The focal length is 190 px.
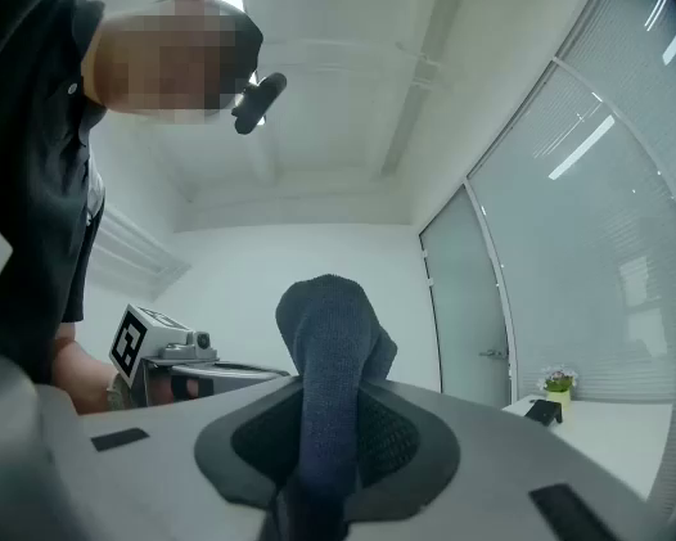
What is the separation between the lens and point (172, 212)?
208.6cm

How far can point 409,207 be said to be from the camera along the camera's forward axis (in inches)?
94.10

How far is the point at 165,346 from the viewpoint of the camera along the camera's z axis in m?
0.14

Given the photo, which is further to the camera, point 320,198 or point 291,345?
point 320,198

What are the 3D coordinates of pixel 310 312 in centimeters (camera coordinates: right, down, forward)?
(-1.4, 2.2, 9.9)

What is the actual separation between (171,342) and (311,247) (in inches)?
78.04

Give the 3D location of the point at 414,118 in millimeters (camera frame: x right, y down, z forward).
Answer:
(927, -1818, 1927)

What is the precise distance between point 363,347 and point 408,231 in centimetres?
235.1

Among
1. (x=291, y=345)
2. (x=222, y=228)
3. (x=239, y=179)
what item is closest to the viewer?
(x=291, y=345)

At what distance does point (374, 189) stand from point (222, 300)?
90.79 inches

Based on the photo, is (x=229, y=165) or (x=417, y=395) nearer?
(x=417, y=395)

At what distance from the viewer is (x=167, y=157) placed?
1.79 meters

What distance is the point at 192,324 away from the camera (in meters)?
1.73

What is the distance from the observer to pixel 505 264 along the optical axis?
105.8cm

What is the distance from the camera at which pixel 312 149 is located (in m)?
2.28

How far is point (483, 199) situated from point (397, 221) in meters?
1.17

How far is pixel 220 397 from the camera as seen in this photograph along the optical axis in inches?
2.56

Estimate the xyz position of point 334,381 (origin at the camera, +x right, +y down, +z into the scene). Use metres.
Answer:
(-0.001, 0.052, 0.084)

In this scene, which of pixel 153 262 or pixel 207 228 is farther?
pixel 207 228

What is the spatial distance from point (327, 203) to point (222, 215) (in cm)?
136.1

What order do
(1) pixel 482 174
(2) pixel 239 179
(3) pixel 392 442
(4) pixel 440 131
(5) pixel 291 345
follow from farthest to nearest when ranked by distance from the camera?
(2) pixel 239 179 → (4) pixel 440 131 → (1) pixel 482 174 → (5) pixel 291 345 → (3) pixel 392 442

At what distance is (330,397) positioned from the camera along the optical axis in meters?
0.08

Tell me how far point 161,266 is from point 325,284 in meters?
2.66
